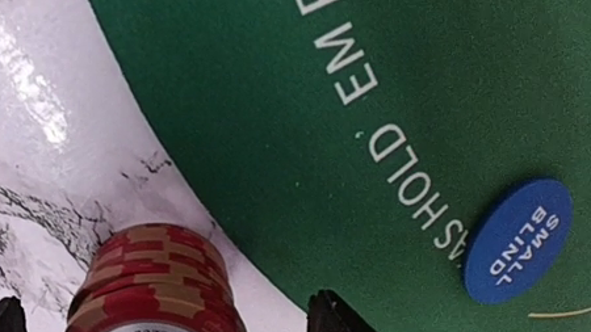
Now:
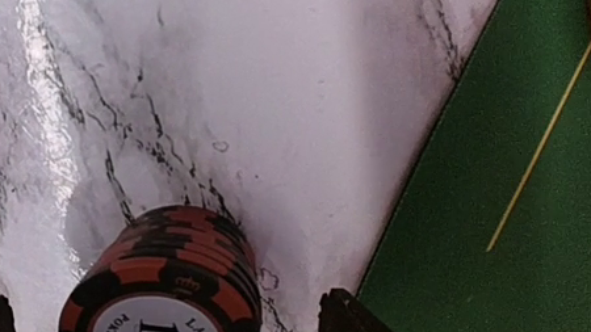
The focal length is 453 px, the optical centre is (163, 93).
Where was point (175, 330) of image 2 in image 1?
out of view
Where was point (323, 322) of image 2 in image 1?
on the gripper
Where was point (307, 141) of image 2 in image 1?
out of view
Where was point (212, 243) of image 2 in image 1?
on the gripper
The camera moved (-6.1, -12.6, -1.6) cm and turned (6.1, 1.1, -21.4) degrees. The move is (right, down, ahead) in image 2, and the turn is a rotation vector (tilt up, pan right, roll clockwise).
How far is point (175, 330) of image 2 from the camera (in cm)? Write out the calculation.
Same point in image 1: out of view, so can't triangulate
Depth: about 7.8 cm
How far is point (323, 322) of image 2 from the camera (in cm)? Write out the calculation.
Same point in image 1: it moves with the camera, so can't triangulate
Depth: about 9.2 cm
